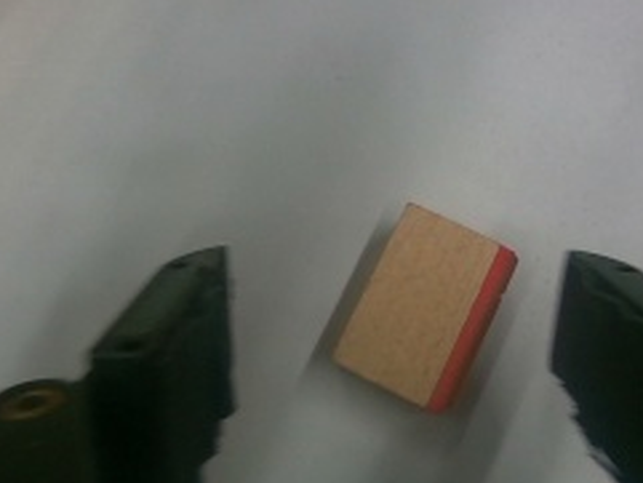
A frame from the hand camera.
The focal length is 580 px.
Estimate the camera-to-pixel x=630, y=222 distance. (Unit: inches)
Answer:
4.9
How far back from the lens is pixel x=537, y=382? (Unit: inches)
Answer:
4.7
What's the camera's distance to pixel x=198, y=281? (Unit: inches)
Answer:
3.4
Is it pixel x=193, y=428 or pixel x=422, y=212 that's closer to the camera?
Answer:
pixel x=193, y=428
